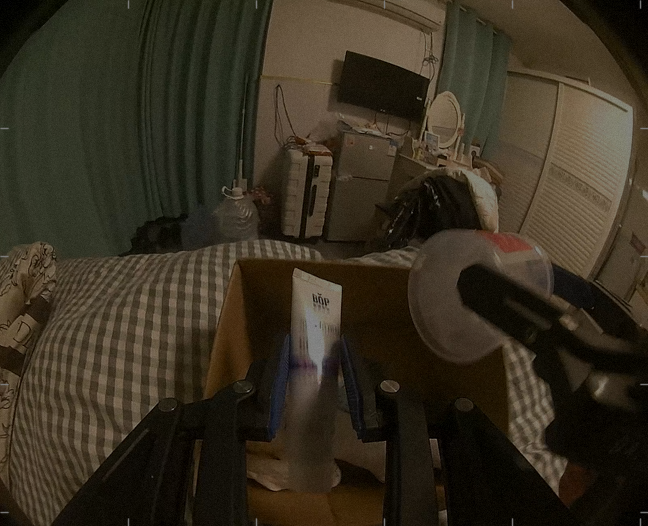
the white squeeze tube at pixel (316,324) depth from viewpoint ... 0.4 ft
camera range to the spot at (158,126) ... 4.4 ft
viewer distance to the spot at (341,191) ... 5.2 ft
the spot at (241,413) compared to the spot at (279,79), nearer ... the spot at (241,413)
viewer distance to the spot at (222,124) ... 5.0 ft
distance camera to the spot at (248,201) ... 4.5 ft
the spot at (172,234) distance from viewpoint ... 5.2 ft
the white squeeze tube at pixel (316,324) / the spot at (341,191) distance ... 5.2 ft
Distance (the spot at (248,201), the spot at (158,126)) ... 3.4 ft
